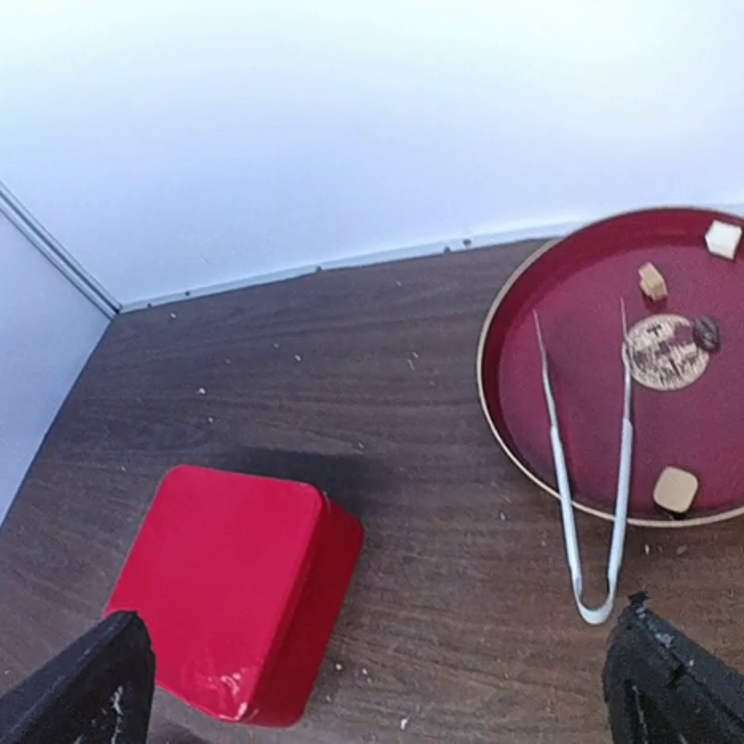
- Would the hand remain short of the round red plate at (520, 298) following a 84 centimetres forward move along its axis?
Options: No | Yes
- No
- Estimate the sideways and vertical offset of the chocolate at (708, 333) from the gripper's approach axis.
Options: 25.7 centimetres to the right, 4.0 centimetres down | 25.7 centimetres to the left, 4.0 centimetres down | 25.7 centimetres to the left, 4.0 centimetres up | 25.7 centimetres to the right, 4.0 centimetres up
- 25.7 centimetres to the right, 4.0 centimetres down
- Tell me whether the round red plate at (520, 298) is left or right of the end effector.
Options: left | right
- right
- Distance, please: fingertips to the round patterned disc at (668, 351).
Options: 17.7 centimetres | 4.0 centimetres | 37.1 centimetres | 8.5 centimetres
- 37.1 centimetres
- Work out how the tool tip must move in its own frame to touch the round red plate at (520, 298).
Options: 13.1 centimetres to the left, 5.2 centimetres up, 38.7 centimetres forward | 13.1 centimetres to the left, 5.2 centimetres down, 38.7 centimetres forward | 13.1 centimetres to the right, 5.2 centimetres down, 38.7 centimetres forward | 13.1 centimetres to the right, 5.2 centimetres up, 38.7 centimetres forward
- 13.1 centimetres to the right, 5.2 centimetres down, 38.7 centimetres forward
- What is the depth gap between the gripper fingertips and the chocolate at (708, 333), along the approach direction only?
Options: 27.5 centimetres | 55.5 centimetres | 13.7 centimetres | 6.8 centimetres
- 27.5 centimetres
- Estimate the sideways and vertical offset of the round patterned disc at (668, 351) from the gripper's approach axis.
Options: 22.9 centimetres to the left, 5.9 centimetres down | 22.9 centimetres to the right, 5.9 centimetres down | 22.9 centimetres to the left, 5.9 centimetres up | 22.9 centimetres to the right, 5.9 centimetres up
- 22.9 centimetres to the right, 5.9 centimetres down
